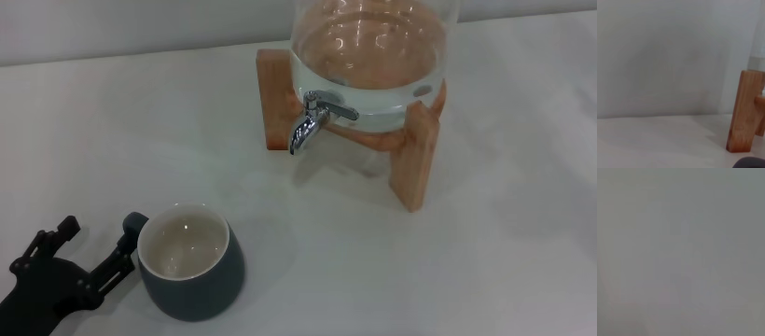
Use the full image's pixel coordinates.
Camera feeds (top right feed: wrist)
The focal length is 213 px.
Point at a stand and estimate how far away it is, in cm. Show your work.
Location: (745, 110)
Edges: (742, 152), (759, 71)
Size in pixels = sqrt((759 - 742)^2 + (152 - 71)^2) = 83 px
Real size: about 14.0 cm
Distance from the camera = focal length * real size / size in pixels = 213 * 14.0 / 83 = 35.9 cm
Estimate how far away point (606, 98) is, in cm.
45.8
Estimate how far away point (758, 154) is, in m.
0.375
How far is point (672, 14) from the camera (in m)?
0.475
